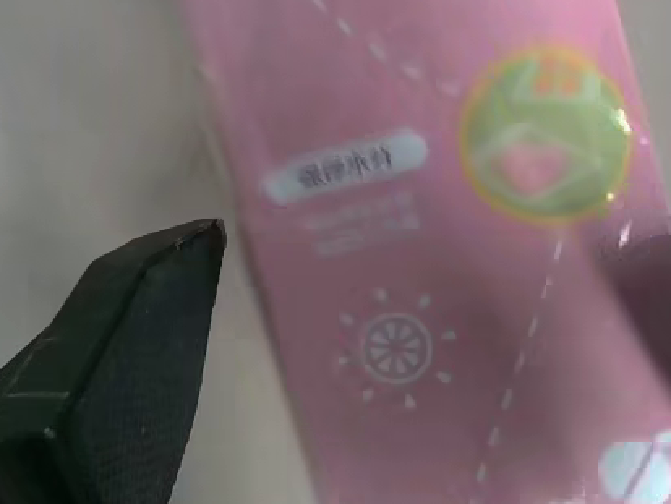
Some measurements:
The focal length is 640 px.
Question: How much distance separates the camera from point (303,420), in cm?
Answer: Approximately 8.9 centimetres

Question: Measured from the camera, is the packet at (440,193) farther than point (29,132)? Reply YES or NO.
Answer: NO

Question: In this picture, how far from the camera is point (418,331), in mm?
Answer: Approximately 87 millimetres

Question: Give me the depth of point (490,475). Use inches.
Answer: Approximately 3.4 inches

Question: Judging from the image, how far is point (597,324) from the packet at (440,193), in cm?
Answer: Approximately 2.8 centimetres

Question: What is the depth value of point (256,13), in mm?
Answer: Approximately 87 millimetres

